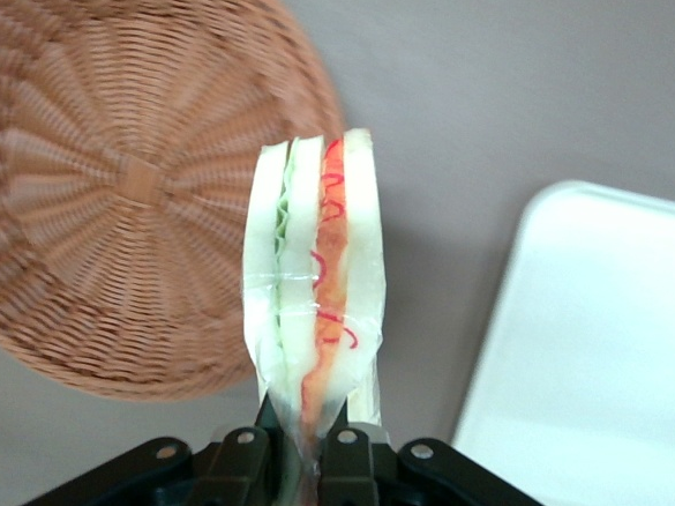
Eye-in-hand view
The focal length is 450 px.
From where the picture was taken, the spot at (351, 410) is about 5.6 inches away.
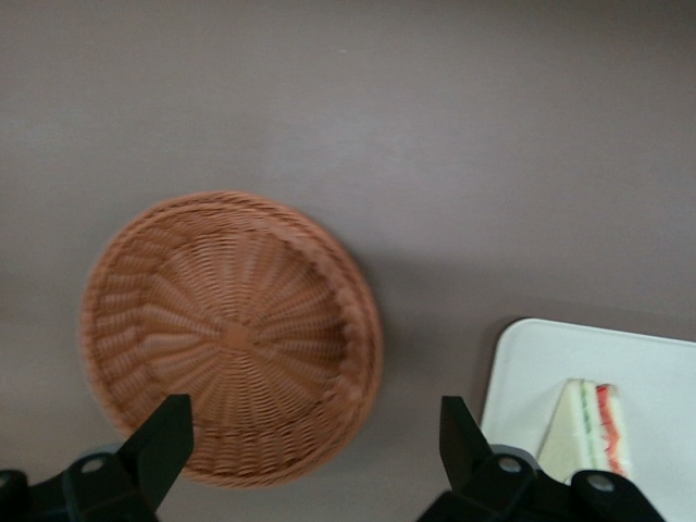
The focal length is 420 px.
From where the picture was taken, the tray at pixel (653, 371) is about 16.8 inches away.
